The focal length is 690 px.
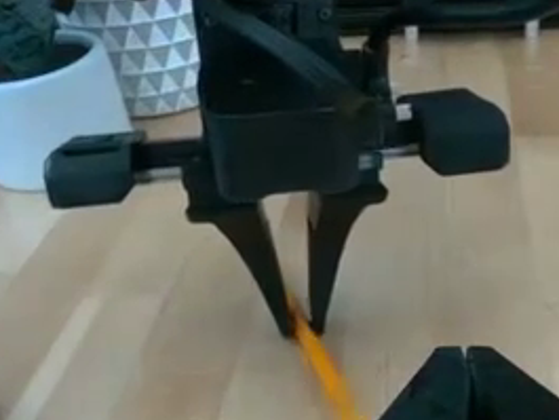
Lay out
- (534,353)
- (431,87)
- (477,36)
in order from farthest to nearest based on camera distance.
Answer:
(477,36) > (431,87) > (534,353)

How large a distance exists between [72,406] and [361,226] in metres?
0.177

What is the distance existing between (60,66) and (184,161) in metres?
0.254

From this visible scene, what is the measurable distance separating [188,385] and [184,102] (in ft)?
0.952

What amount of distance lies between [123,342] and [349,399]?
119 millimetres

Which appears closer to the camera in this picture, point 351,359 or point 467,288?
point 351,359

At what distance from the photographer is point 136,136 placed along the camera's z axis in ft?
0.956

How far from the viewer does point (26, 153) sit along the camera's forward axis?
46.9cm

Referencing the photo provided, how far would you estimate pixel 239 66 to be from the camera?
0.750 ft

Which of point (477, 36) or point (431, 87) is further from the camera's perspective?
point (477, 36)

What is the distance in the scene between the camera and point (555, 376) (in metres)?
0.276

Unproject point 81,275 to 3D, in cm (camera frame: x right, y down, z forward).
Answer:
(-10.7, 3.7, 39.4)

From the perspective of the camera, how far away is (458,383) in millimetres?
84

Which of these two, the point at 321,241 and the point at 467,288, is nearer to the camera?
the point at 321,241

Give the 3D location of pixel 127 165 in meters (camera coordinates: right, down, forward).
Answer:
(-0.057, -0.017, 0.279)

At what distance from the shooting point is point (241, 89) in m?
0.225

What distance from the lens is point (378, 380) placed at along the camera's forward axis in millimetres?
292

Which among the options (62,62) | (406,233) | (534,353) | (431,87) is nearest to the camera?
(534,353)

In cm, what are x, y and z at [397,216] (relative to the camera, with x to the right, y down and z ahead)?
(7.0, 0.4, 39.5)

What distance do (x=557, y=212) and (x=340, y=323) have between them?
149 mm

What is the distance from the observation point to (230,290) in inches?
14.24

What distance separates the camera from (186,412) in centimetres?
29.6

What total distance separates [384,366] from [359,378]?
0.013 metres
